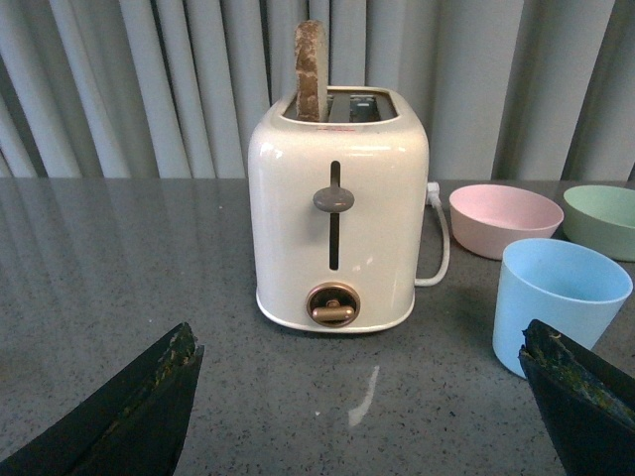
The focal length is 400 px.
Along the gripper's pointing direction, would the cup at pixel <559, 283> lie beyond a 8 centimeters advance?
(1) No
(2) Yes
2
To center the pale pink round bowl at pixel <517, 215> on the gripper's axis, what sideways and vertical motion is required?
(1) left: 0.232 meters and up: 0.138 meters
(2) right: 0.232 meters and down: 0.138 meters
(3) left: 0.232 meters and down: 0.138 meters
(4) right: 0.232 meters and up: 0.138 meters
2
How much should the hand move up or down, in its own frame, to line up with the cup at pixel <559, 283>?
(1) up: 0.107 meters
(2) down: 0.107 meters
2
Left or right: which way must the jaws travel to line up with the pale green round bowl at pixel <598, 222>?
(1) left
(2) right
2
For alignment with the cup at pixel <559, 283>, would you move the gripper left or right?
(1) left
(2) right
2
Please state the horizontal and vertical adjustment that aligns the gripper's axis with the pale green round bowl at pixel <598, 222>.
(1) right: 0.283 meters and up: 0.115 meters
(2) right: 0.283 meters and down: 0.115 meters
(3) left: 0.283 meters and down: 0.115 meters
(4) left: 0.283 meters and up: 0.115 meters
2
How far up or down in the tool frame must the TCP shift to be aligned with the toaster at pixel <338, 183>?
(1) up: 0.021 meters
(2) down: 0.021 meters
2
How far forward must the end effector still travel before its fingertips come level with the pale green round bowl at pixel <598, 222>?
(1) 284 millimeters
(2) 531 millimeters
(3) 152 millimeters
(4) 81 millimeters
1
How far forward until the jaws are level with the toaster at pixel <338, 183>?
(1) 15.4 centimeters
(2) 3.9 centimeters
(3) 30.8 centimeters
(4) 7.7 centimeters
1
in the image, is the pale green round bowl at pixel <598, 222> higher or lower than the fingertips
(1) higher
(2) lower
1
